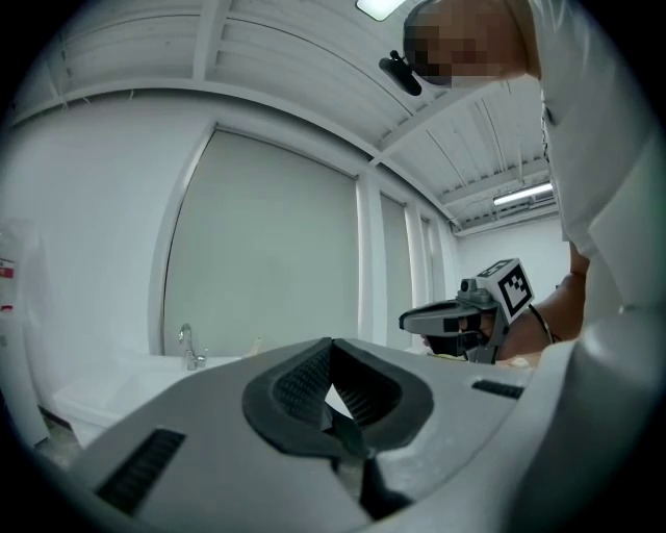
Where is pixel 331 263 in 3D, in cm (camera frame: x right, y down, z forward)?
(0.3, -1.0, 147.1)

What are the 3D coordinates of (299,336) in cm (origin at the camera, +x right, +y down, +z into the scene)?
(-25.8, 58.0, 118.1)

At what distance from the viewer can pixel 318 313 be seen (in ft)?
4.32

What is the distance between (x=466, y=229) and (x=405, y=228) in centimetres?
210.8

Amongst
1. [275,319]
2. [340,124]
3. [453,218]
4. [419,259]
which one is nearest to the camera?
[275,319]

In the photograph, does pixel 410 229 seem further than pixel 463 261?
No

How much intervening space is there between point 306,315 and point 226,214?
1015 mm

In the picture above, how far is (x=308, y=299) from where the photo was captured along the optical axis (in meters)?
1.28

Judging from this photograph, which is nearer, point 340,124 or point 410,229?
point 340,124

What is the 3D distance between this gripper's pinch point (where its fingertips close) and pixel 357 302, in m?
1.52

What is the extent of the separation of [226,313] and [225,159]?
125.6cm

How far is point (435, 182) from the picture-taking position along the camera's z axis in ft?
7.53

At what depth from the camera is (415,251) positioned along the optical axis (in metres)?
2.21

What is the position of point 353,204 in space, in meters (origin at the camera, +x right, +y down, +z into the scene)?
(0.264, -0.722, 1.782)

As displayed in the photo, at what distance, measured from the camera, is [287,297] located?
118.9 centimetres

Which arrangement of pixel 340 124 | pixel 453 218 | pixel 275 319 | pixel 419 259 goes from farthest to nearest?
pixel 453 218 > pixel 419 259 > pixel 340 124 > pixel 275 319

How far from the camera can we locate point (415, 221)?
2283 millimetres

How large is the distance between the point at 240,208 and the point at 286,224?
0.39m

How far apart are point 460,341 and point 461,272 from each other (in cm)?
411.3

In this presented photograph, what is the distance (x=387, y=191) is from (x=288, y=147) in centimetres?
149.0

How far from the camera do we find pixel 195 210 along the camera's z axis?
882mm

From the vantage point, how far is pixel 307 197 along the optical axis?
1.44 m

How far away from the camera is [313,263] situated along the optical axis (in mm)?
1366

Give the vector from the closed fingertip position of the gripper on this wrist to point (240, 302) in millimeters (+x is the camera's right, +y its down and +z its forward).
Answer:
(-640, 210, 882)

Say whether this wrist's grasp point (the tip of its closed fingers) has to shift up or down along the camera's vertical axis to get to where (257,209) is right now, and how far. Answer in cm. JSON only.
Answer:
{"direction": "up", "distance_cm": 50.1}

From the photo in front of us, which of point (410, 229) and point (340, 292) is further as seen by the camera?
point (410, 229)

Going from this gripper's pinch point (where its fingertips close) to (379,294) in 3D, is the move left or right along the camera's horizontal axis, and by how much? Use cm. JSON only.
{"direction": "right", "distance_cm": 47.6}
